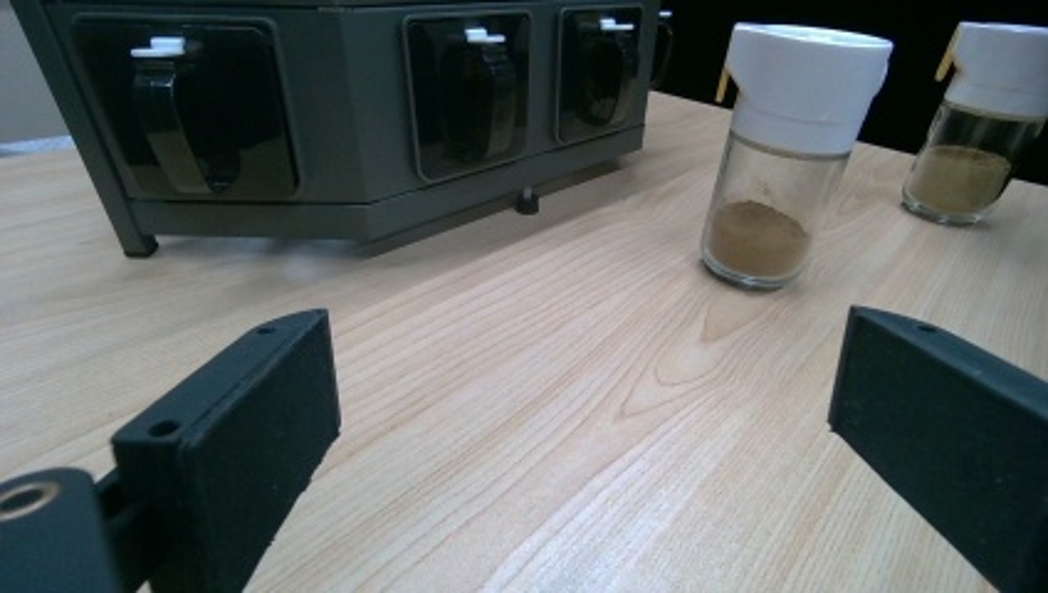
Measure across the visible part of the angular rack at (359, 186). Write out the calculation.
Real span ≈ 34.5 cm
Edge pixels: (67, 128), (646, 128)
Span in the image = 646 - 67 = 579 px
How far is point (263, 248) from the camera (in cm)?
31.4
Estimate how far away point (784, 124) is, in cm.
23.3
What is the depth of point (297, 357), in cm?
8.0
